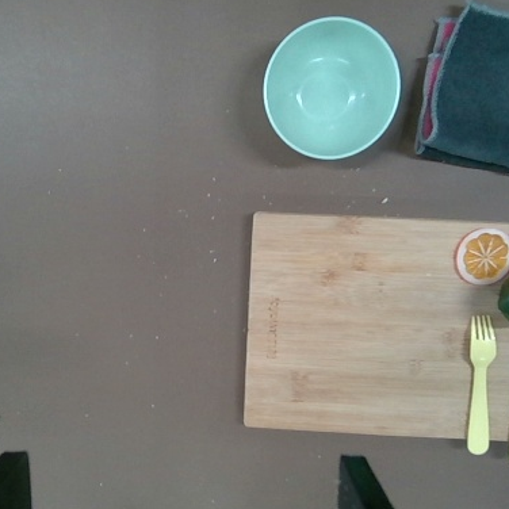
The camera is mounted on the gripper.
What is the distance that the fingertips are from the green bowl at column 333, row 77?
42.3 cm
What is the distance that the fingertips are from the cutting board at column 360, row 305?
40.7 cm
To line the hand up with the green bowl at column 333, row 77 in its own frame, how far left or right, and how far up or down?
right by 11.7 cm, up by 20.7 cm
